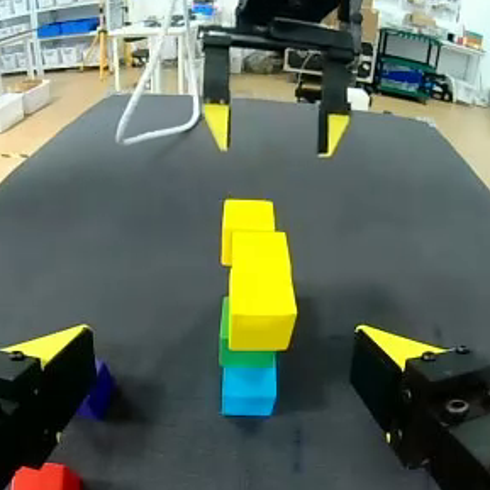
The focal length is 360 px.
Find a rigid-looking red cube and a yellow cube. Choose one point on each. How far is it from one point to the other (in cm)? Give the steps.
Rigid-looking red cube: pixel (46, 482), depth ≈ 11.8 cm
Yellow cube: pixel (261, 290), depth ≈ 16.5 cm
Offset in the image plane ≈ 14.3 cm
Depth offset = 16.5 - 11.8 = 4.7 cm
Straight-line distance = √(offset in the image plane² + depth offset²) = √(14.3² + 4.7²) = 15.1 cm
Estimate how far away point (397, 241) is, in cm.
33.7
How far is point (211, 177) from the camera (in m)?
0.429
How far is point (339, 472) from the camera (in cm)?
15.7
